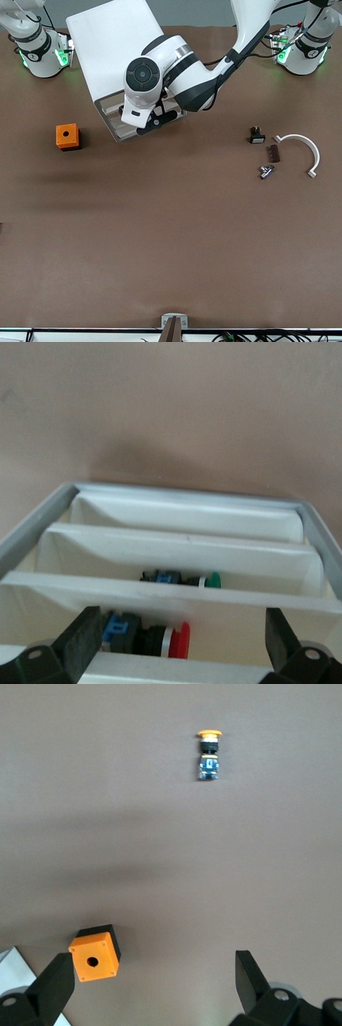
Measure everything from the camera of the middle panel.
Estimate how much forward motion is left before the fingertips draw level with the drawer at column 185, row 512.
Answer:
16.0 cm in the pointing direction.
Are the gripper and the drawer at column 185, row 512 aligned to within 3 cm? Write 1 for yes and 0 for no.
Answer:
0
